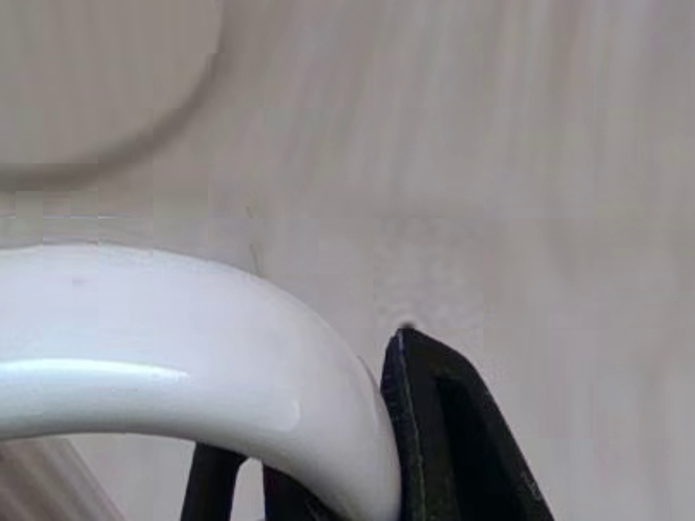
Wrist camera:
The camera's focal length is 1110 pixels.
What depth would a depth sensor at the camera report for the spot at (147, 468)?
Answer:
Its depth is about 19.9 centimetres.
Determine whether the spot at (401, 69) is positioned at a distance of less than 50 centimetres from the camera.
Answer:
yes
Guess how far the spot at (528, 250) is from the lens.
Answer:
The spot at (528, 250) sits about 24.5 centimetres away.
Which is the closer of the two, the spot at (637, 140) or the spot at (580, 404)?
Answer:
The spot at (580, 404).
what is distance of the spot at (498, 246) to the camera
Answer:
The depth is 24.5 centimetres.
